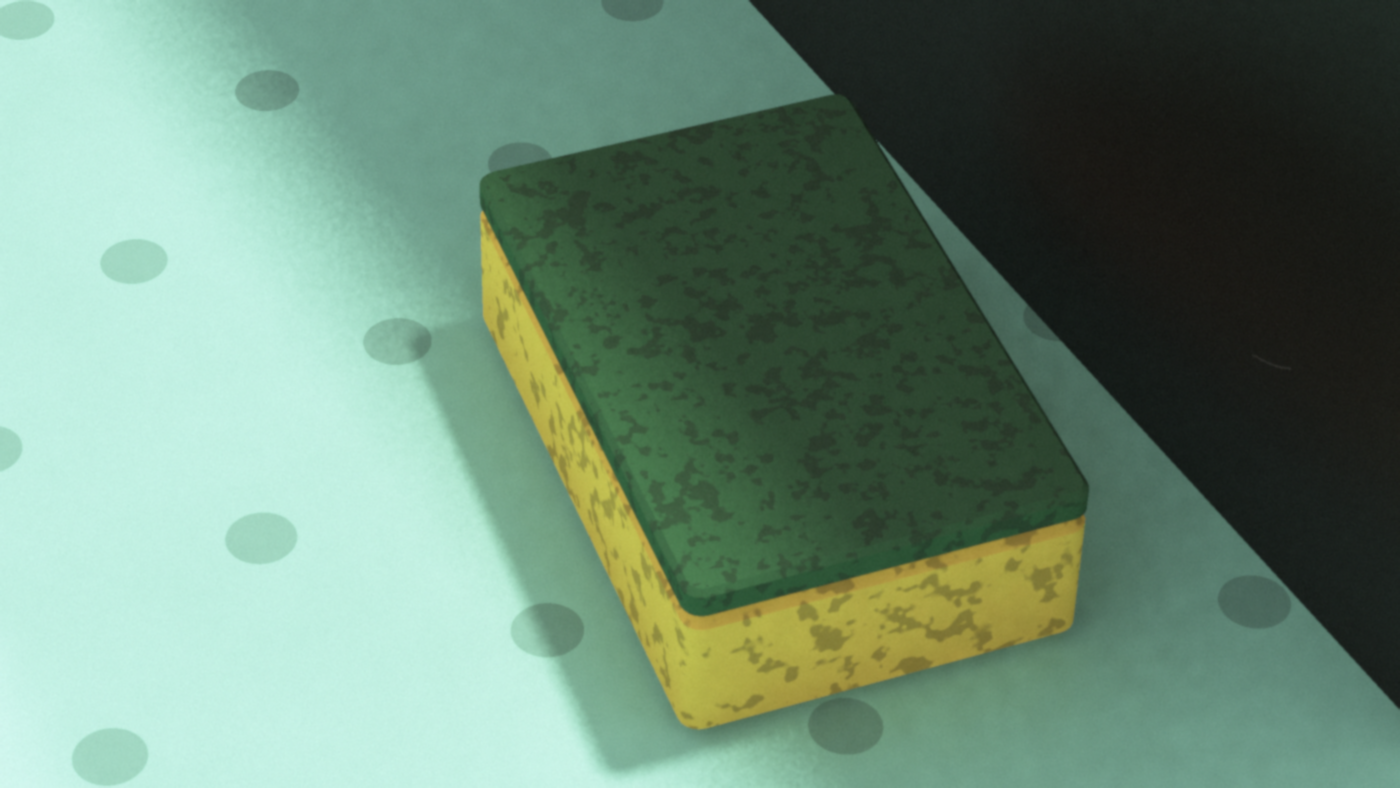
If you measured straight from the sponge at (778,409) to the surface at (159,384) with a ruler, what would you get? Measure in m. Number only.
0.113
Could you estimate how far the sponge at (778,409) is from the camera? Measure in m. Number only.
0.613
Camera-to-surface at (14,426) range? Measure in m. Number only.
0.654
